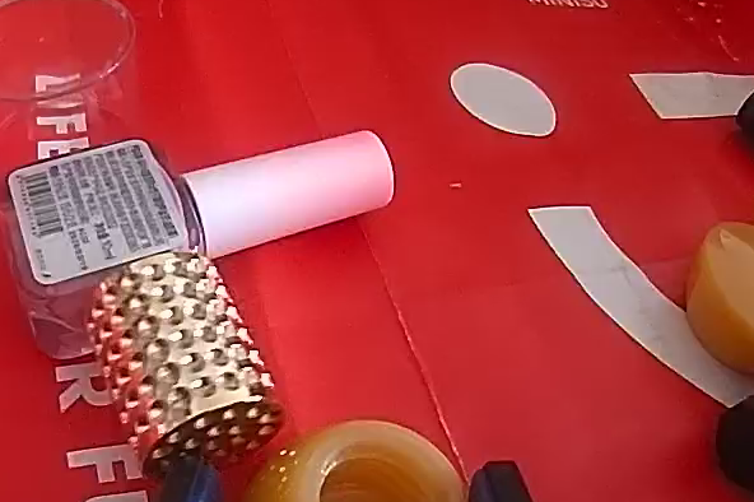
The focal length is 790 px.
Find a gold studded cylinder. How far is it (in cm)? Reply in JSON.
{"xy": [187, 376], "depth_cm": 11.8}
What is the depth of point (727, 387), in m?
0.161
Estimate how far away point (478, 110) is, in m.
0.206
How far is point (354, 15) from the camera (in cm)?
22.2
